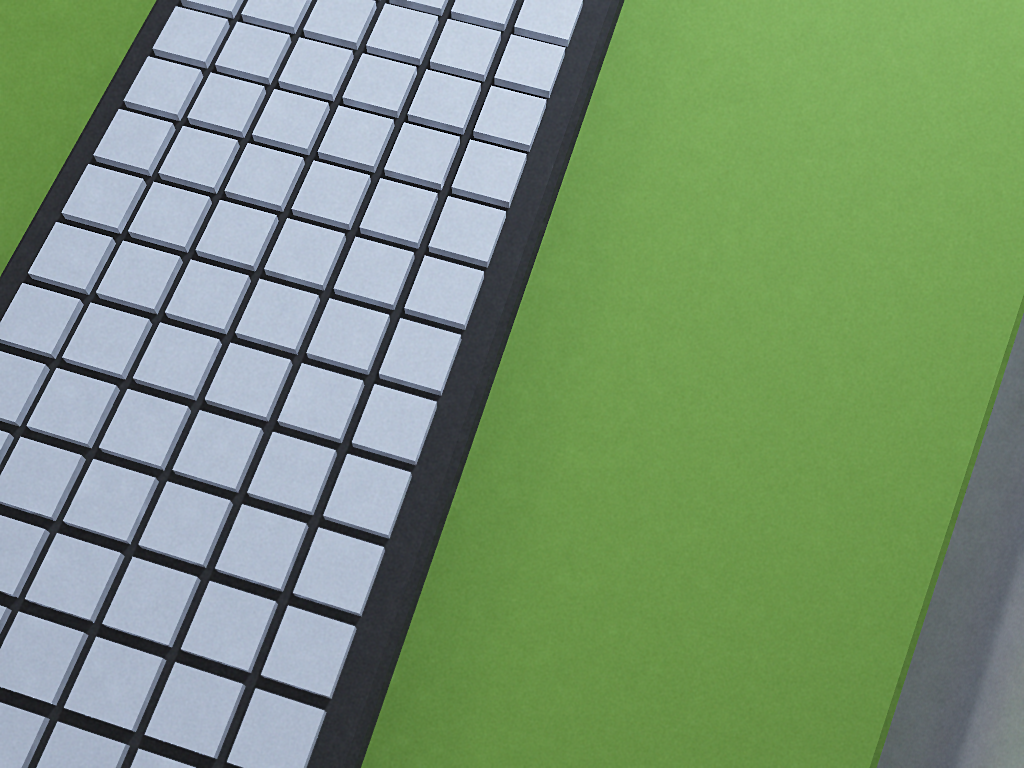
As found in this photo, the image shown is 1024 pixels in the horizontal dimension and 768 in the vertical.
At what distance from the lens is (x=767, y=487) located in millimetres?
281

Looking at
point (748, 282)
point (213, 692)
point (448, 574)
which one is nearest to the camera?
point (213, 692)

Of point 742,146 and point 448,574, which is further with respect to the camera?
point 742,146

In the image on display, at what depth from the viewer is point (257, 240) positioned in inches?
11.40

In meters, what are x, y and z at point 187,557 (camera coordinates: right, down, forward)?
(-0.074, 0.040, 0.255)

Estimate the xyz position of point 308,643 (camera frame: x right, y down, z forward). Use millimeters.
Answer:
(-45, 57, 248)

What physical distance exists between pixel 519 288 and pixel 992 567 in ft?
0.49

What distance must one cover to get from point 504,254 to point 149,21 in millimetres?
128

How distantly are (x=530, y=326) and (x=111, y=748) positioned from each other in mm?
143

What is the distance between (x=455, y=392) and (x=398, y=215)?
0.05m

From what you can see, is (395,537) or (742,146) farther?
(742,146)

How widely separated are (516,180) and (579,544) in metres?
0.10

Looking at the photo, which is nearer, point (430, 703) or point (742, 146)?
point (430, 703)

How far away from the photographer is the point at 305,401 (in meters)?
0.27

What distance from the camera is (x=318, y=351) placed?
0.28m

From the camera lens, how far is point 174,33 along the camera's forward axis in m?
0.32

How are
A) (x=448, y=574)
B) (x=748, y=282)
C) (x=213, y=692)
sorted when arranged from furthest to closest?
(x=748, y=282)
(x=448, y=574)
(x=213, y=692)

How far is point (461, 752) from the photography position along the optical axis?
0.26 m

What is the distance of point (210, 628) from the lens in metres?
0.25

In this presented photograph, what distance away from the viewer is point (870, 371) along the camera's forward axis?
29.4 cm

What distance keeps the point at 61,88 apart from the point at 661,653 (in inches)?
9.27

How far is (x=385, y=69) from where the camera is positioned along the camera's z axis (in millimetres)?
313

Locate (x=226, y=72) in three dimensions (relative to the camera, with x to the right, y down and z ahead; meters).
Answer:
(-0.080, -0.088, 0.315)
